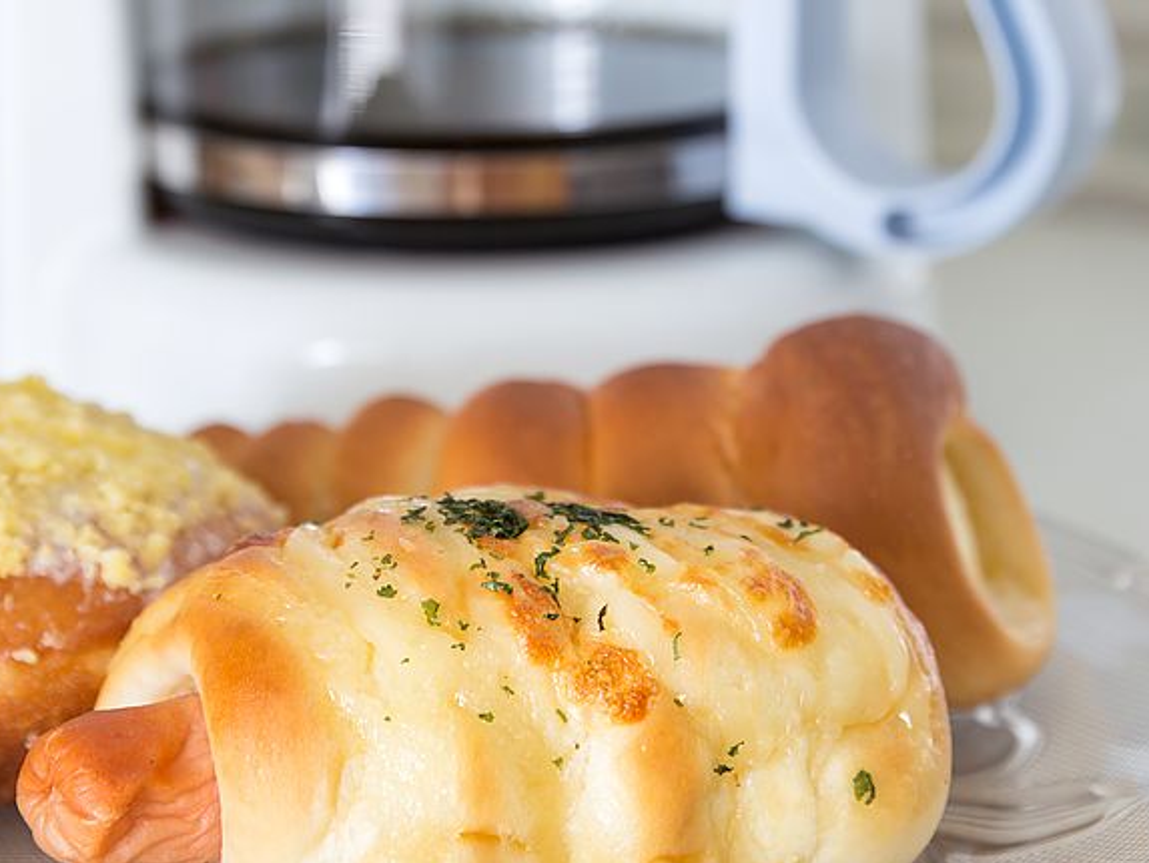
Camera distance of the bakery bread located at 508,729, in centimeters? 46.8 cm
